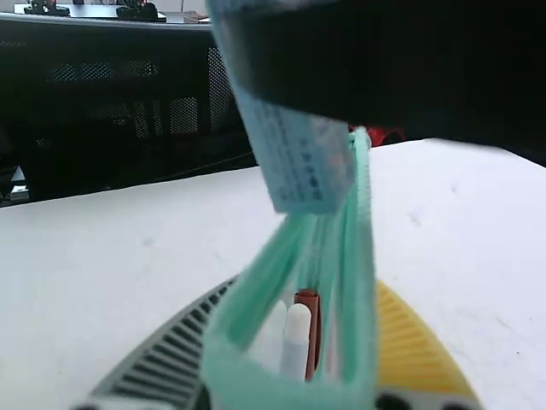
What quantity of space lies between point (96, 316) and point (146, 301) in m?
0.041

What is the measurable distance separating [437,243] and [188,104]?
0.431 meters

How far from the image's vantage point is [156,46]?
1.747 feet

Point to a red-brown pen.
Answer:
[313,334]

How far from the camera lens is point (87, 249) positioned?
0.396 m

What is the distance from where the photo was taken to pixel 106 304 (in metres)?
0.340

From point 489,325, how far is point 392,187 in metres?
0.244

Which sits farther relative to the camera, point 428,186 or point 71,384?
point 428,186

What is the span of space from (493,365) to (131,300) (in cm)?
31.2

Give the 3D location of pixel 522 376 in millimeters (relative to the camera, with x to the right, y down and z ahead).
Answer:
(200, 137, 309)

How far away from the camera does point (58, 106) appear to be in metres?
0.532

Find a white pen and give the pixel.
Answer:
(295, 337)

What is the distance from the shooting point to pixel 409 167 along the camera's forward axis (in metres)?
0.613

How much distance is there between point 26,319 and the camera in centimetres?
32.2

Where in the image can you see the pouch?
(354, 256)

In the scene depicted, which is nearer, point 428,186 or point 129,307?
point 129,307

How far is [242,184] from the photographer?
519 millimetres

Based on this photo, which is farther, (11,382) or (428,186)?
(428,186)

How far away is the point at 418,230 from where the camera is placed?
47.2cm

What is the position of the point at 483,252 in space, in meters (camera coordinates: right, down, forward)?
(0.240, 0.054, 0.445)
